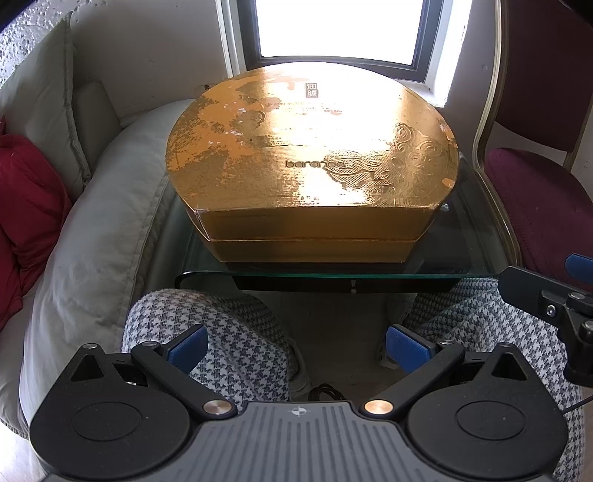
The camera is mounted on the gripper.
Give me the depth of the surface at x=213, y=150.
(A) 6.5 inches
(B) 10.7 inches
(B)
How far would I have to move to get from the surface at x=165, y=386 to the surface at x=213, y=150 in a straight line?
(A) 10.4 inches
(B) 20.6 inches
(A)
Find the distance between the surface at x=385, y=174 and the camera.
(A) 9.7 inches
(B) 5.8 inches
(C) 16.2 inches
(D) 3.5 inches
(A)
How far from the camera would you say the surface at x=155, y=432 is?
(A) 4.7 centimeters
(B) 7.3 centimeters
(A)
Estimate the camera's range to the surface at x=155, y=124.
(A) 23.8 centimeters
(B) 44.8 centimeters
(B)
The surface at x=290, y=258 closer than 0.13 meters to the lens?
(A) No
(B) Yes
(A)
